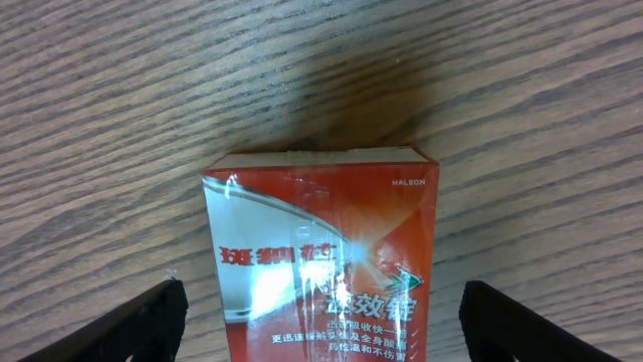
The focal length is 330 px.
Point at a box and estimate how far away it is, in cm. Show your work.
Position in the image: (323, 215)
Edge pixels: (215, 256), (431, 253)
Apparent span = sqrt((431 - 215)**2 + (256 - 253)**2) = 216 px
Physical span ~ 6.5 cm
Depth = focal length * physical span / apparent span = 330 * 6.5 / 216 = 9.9 cm
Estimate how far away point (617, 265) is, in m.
0.131
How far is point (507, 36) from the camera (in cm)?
10.6
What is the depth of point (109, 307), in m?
0.152
